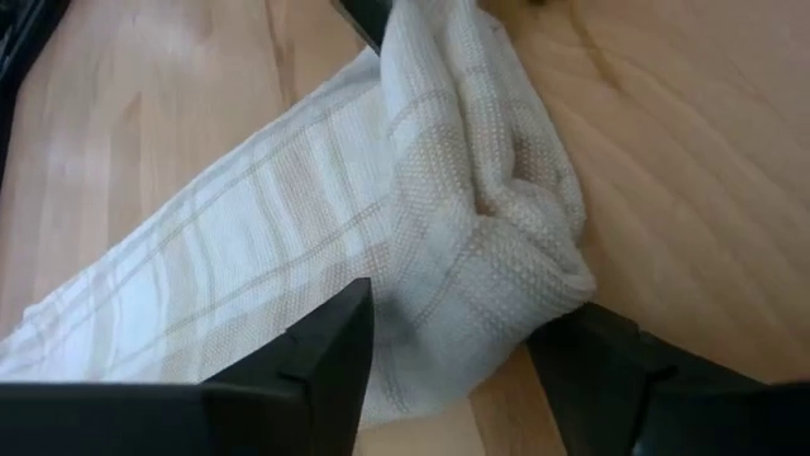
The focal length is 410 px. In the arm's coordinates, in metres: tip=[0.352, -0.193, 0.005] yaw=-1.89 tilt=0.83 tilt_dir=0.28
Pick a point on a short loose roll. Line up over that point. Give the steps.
Short loose roll: pixel (508, 190)
Spot straight below the gripper: (446, 304)
Gap right in the picture ≈ 0.023 m
Gap up in the picture ≈ 0.021 m
Picture right, in the arm's axes = (cos(yaw), sin(yaw)) = (cos(-1.89), sin(-1.89)) = (-0.314, -0.949)
Picture up, in the arm's axes = (-sin(yaw), cos(yaw)) = (0.949, -0.314)
Move = gap right · picture right + gap up · picture up = 0.023 · (-0.314, -0.949) + 0.021 · (0.949, -0.314) = (0.013, -0.028) m
New position = tip + move = (0.352, -0.193) + (0.013, -0.028) = (0.365, -0.221) m
Length of the move = √(0.013² + (-0.028)²) = 0.031 m
Lined up before moving (within 0.02 m)? 0.031 ≥ 0.02, so no
